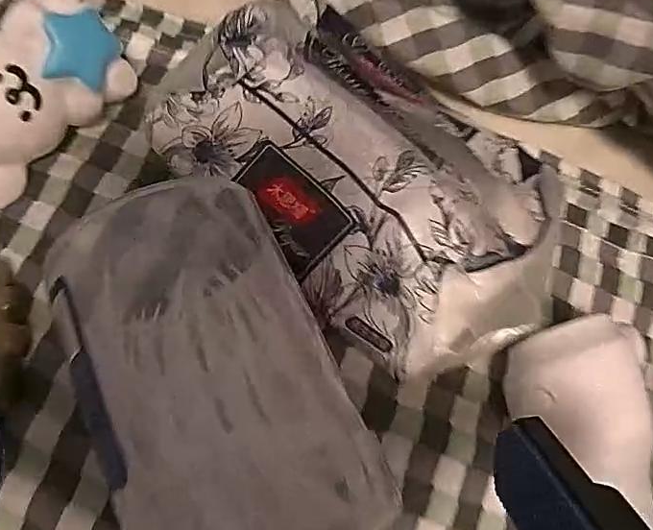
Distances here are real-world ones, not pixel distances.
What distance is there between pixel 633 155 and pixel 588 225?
0.053 meters

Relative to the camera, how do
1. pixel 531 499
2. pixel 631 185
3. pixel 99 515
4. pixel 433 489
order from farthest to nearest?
pixel 631 185
pixel 433 489
pixel 99 515
pixel 531 499

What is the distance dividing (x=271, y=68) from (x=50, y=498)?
0.477 ft

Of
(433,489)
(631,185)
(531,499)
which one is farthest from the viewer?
(631,185)

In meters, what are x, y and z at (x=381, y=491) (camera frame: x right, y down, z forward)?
(0.014, 0.053, 0.131)

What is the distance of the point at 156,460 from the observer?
11.3 centimetres

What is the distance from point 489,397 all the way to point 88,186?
14.8cm

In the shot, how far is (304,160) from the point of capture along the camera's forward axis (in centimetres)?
17.9

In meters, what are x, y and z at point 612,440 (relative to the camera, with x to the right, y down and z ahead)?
(0.080, 0.048, 0.146)

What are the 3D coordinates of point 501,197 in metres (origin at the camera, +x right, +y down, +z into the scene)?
(0.052, -0.019, 0.169)

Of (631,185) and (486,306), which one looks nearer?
(486,306)

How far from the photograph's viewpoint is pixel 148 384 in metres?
0.117

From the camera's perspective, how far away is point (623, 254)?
209 millimetres

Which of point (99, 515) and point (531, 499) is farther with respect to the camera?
point (99, 515)

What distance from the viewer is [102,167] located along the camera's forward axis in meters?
0.189

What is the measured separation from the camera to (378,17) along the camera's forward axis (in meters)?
0.213

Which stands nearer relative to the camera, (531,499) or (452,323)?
(531,499)

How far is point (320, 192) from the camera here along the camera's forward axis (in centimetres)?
17.7

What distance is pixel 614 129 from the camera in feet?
0.789

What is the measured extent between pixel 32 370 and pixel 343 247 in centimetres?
9.9

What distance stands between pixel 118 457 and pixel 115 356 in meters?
0.021

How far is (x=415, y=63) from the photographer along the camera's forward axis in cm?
21.9

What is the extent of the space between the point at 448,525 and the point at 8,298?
0.148m
